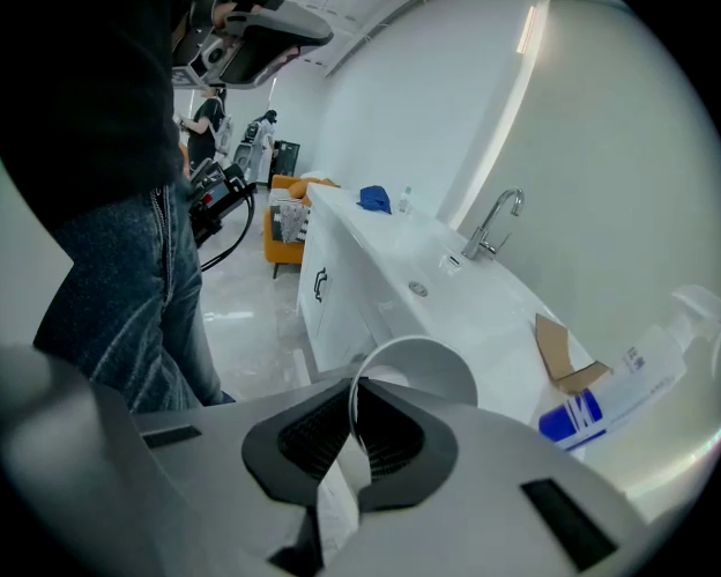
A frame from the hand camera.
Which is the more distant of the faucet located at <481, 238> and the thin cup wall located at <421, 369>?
faucet
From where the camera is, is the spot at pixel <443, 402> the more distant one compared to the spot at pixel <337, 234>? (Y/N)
N
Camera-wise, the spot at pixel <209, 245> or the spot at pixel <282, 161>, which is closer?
spot at pixel <209, 245>
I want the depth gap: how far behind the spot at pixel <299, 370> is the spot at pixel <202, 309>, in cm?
63.2
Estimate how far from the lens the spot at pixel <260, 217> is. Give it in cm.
200.9
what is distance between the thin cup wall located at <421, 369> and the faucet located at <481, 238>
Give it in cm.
54.5
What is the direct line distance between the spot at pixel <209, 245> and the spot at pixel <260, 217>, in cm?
87.3
